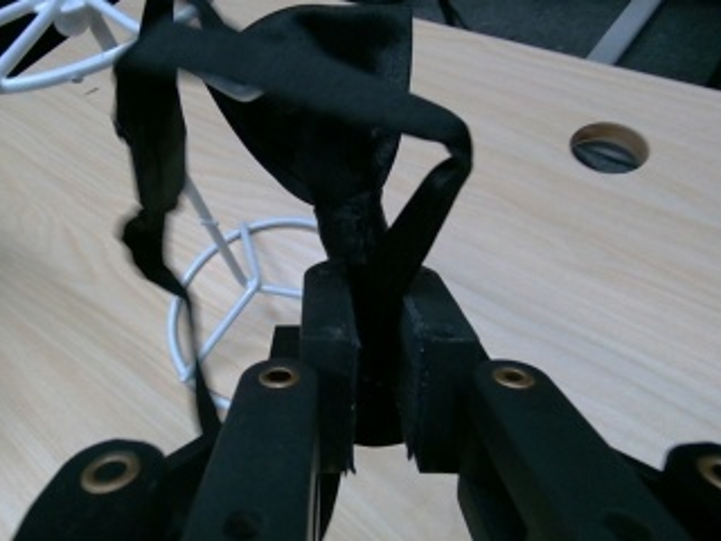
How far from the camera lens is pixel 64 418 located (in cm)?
28.5

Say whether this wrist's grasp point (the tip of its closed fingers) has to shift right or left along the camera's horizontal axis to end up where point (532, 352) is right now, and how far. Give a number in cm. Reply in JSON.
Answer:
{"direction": "right", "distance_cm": 9.4}

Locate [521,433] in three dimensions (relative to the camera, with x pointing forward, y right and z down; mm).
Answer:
(61, 19, 20)

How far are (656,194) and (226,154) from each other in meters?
0.307

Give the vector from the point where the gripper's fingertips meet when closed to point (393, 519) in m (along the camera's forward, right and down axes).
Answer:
(0.128, 0.015, 0.115)

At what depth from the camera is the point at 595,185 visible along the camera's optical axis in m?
0.335

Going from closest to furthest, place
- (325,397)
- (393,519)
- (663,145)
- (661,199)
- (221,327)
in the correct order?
1. (325,397)
2. (393,519)
3. (221,327)
4. (661,199)
5. (663,145)

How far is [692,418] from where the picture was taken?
0.833 feet

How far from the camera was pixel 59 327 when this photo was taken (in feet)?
1.048

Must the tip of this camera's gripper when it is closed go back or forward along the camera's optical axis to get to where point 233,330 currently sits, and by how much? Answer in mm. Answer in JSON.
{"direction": "forward", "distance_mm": 192}

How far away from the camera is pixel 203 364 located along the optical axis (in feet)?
0.966

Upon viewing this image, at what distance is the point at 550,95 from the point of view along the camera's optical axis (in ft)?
1.254

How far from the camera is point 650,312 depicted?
0.285 metres

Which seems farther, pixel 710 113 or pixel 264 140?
pixel 710 113

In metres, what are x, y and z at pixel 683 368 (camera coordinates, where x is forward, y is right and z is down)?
(0.267, 0.168, 0.051)

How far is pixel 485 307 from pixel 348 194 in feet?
0.711

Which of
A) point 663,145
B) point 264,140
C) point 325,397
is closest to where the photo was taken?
point 325,397

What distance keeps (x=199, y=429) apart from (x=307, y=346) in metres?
0.225

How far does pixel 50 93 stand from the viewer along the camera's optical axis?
1.525ft

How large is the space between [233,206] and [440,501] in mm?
240

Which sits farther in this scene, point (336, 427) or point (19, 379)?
point (19, 379)

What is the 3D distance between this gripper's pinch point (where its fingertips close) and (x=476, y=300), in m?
0.198

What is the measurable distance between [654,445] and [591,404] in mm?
32

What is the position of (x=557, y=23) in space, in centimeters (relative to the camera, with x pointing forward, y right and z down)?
(143.7, 56.0, -70.6)

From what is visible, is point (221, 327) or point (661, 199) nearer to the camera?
point (221, 327)

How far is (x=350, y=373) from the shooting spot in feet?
0.255

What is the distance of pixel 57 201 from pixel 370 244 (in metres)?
0.382
